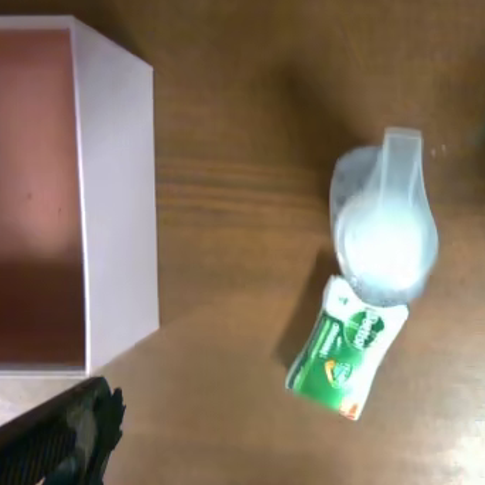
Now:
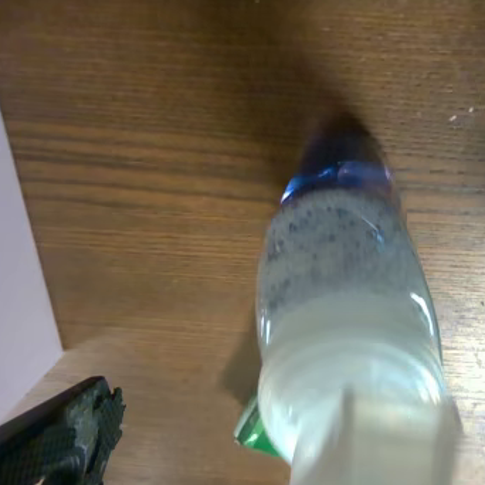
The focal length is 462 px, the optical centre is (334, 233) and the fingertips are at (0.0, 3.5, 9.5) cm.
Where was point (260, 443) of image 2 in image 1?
[306, 387]
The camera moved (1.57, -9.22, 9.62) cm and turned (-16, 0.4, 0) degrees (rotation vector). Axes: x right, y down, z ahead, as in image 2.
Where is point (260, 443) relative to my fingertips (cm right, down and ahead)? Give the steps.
Same point in image 1: (306, 387)
Lens distortion: small
Without the rotation = (306, 387) rotated by (16, -0.4, 0) degrees = (304, 253)
Parallax in y = 253 − 443 = -190 px
Pixels from centre = 253 − 233 = 20 px
Depth = (focal length × move down − pixels from centre × move ahead) / parallax = (462 × (-9.22) − 20 × 9.62) / (-190) = (-4259.64 − 192.4) / (-190) = -4452.04 / (-190) = 23.4 cm
Right of the camera = (x − centre x) × depth / focal length = (260 − 334) × 23.4 / 462 = -3.7 cm
Down from the camera = (y − centre y) × depth / focal length = (443 − 233) × 23.4 / 462 = 10.6 cm
Offset = (right, down, depth) − fingertips = (-3.7, 10.6, 23.4) − (0.0, 3.5, 9.5) = (-3.7, 7.1, 13.9) cm
If I closed now, would that point be between the fingertips? no
